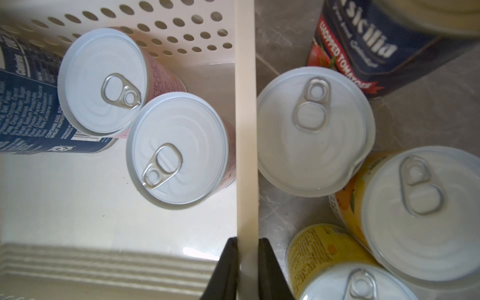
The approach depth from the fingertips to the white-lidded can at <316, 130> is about 1.4 in.
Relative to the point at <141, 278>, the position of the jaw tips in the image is higher.
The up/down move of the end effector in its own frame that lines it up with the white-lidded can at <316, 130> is 2.1 in up.
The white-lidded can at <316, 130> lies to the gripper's right.
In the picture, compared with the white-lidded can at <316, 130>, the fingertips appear lower.
